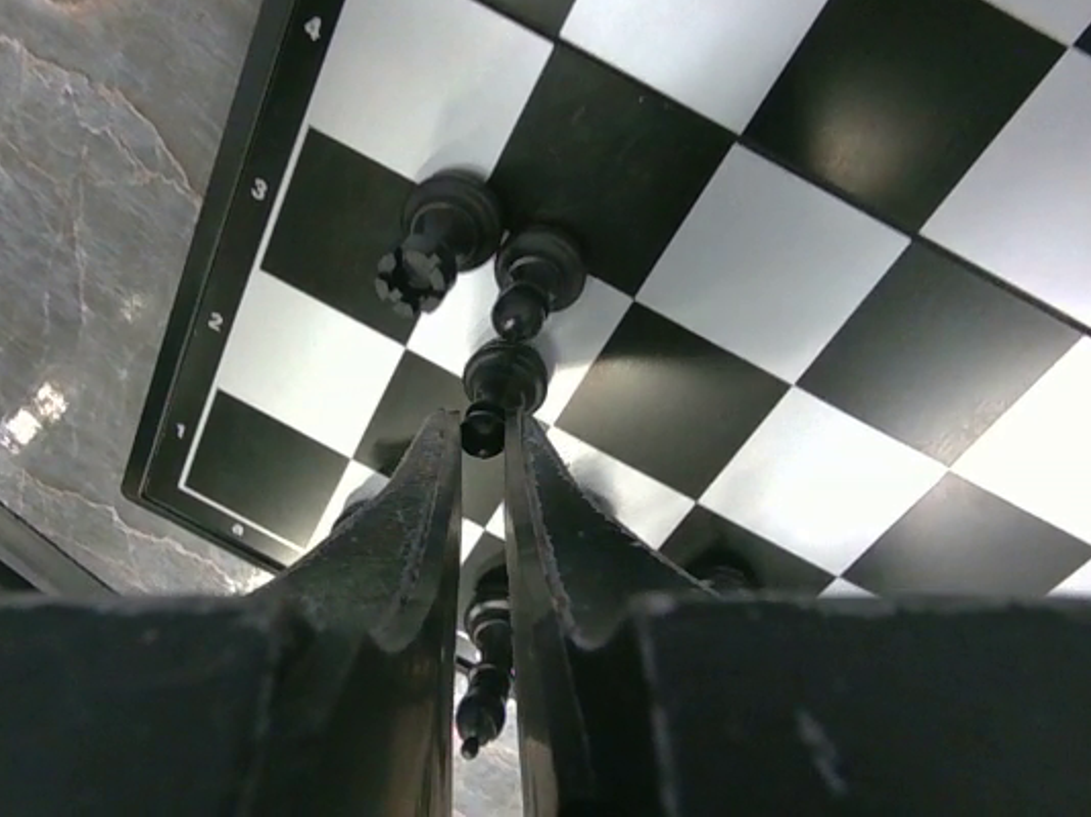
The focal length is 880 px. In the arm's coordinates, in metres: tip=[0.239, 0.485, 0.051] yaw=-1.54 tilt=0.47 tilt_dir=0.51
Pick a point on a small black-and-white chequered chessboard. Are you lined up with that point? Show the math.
Small black-and-white chequered chessboard: pixel (916, 92)
Spot straight below the gripper: (506, 376)
Error right in the image ~ 0.061 m
Error up in the image ~ 0.056 m
Image right, in the arm's axes = (cos(yaw), sin(yaw)) = (cos(-1.54), sin(-1.54)) = (0.031, -1.000)
Image up, in the arm's axes = (-sin(yaw), cos(yaw)) = (1.000, 0.031)
Move = error right * image right + error up * image up = 0.061 * (0.031, -1.000) + 0.056 * (1.000, 0.031) = (0.058, -0.059) m
New position = tip + move = (0.239, 0.485) + (0.058, -0.059) = (0.297, 0.426) m
Distance to move = sqrt(0.058**2 + (-0.059)**2) = 0.083 m
Lined up (within 0.02 m)? 0.083 >= 0.02, so no
